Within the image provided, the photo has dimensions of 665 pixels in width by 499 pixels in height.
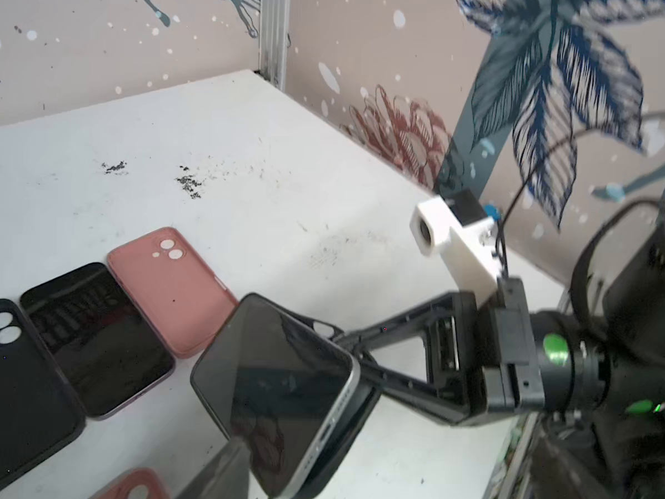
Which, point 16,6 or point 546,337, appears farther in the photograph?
point 16,6

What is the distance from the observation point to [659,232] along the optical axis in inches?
6.41

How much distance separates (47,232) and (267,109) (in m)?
0.379

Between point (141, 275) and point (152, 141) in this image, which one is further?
point (152, 141)

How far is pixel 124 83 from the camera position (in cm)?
65.4

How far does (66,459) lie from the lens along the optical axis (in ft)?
1.063

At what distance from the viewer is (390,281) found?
483 millimetres

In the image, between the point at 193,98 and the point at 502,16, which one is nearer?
the point at 502,16

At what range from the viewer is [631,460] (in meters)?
0.244

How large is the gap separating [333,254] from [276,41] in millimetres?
499

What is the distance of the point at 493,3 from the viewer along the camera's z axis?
470 mm

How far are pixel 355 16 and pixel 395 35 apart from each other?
0.086 meters

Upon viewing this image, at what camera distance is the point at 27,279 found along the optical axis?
16.42 inches

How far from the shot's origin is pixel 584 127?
461mm

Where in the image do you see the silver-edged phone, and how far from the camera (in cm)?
[273, 377], 21.5 cm

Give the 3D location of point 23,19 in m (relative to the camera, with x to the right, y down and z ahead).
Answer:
(-0.379, -0.271, 0.528)

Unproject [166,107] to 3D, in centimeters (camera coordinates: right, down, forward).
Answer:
(-26.0, -21.5, 64.7)

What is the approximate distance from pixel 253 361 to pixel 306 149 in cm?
47.0
